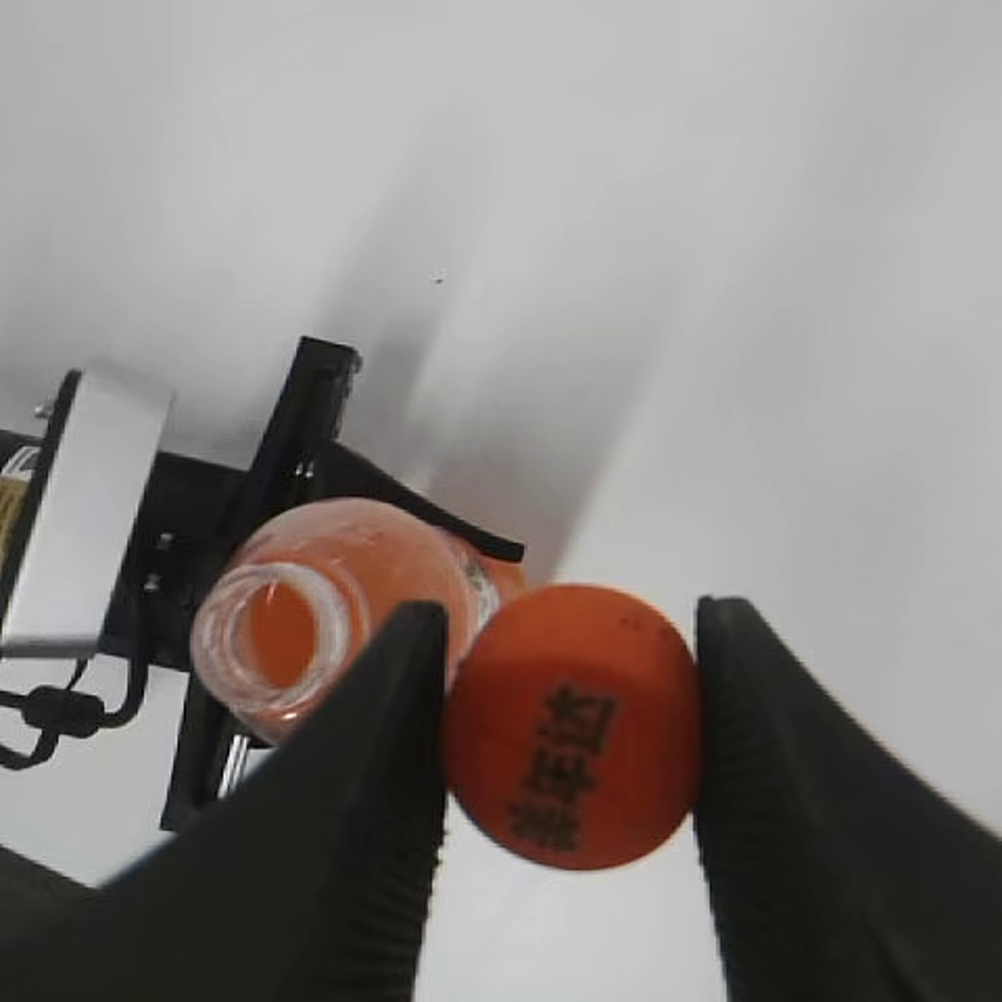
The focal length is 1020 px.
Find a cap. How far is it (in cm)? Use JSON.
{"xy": [570, 725], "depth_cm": 10.6}
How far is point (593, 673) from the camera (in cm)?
10.7
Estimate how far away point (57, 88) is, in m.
0.454
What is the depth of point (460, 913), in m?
0.412
